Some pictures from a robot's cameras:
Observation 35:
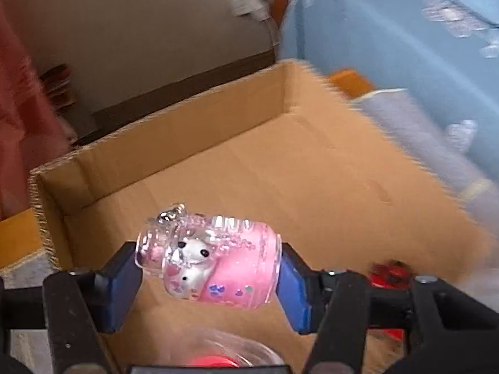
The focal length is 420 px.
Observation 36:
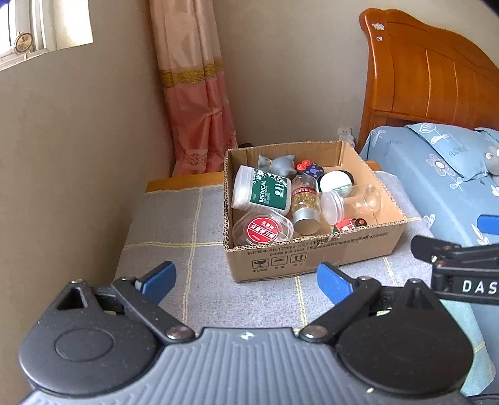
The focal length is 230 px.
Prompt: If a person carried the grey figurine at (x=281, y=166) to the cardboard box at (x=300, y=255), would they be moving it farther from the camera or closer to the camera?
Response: Closer

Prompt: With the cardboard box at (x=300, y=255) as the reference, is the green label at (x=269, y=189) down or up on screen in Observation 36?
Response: Up

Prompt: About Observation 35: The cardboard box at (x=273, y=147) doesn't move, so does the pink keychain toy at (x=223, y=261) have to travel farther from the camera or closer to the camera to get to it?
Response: Farther

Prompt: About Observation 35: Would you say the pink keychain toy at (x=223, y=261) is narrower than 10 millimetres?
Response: No

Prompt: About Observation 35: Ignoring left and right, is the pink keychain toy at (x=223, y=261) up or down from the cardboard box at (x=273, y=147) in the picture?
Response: Down

